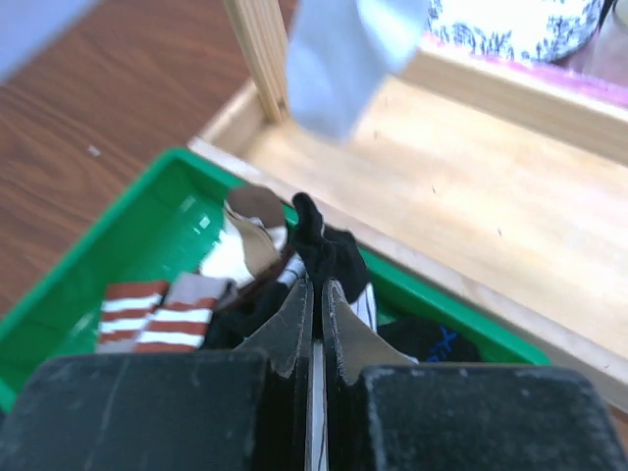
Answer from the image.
Question: Need depth of the black sock at (329, 252) from the camera. [millimeters] Use a full sentence.
Answer: In this image, the depth of the black sock at (329, 252) is roughly 151 mm.

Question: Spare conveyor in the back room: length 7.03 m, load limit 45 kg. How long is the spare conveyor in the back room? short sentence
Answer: The spare conveyor is 7.03 m long.

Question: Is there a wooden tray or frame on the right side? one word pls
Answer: Yes

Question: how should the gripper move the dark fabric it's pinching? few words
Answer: Lift slowly, keep jaws closed

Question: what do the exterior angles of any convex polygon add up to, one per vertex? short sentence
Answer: They add up to 360 degrees.

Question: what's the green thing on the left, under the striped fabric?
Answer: A plastic bin

